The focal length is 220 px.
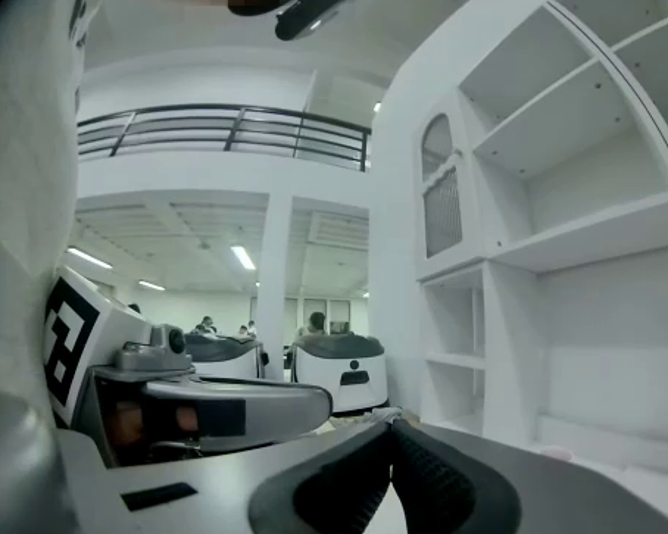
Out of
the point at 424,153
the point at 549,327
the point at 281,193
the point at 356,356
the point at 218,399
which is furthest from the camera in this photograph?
the point at 281,193

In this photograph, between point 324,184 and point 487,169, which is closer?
point 487,169

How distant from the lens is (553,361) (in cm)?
38.9

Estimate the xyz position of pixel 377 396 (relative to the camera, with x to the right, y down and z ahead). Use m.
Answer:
(0.244, 0.803, 1.212)

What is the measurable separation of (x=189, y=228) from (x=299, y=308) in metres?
2.130

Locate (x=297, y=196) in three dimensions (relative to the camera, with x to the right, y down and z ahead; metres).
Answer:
(-0.384, -0.733, 2.368)

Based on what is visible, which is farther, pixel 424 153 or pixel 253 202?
pixel 253 202

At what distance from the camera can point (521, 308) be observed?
438mm

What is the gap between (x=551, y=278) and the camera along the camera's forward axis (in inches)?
17.91

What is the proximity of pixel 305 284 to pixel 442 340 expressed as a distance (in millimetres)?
3318

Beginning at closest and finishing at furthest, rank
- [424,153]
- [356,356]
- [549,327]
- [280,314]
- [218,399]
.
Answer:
[218,399] < [549,327] < [424,153] < [356,356] < [280,314]

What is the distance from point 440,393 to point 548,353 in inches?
15.23

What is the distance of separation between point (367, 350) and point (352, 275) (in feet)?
8.800

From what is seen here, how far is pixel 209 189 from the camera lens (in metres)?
2.235

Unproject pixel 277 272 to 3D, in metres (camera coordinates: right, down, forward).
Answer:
(-0.523, 0.047, 2.097)

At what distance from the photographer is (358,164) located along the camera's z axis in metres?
2.874

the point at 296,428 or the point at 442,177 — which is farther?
the point at 442,177

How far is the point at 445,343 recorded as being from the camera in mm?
676

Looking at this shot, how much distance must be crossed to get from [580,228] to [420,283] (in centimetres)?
53.1

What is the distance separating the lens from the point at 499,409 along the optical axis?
355 mm

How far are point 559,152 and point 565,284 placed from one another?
40.0cm

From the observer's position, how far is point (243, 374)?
110.5 centimetres

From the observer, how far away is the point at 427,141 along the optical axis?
2.612ft
